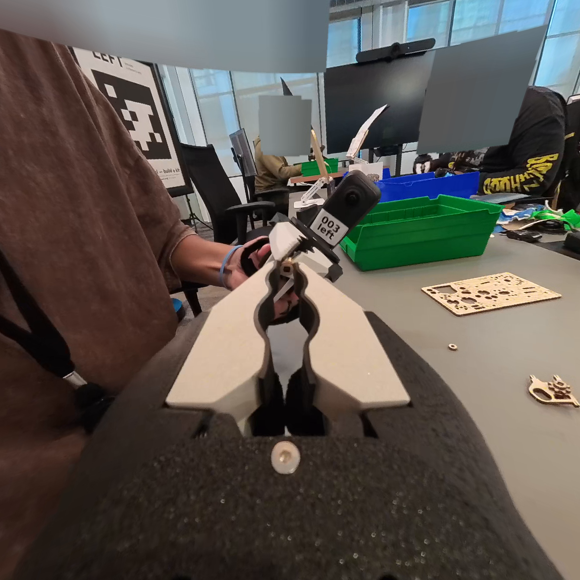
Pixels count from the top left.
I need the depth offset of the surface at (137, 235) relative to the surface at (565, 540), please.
The extra depth of the surface at (137, 235) over the surface at (565, 540) is 5.3 inches.

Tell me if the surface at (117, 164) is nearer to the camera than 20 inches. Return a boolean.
True

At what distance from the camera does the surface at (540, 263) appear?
From the viewpoint of this photo, the surface at (540, 263) is 18.2 inches away.

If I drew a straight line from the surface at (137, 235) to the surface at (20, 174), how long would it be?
In the real scene, the surface at (137, 235) and the surface at (20, 174) are separated by 4.2 inches, point to point.

